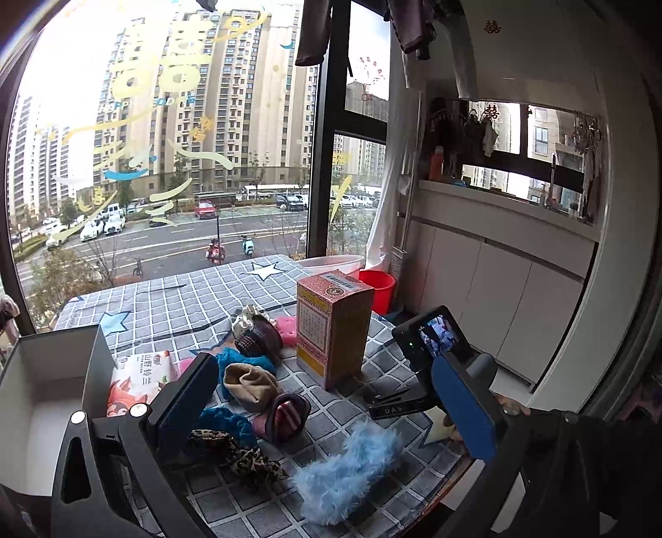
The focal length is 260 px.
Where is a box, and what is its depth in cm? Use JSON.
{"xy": [334, 305], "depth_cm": 31.0}
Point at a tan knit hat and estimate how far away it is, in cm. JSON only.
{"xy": [253, 387], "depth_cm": 28.6}
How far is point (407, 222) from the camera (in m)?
1.385
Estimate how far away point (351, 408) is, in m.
0.331
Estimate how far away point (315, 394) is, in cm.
34.9
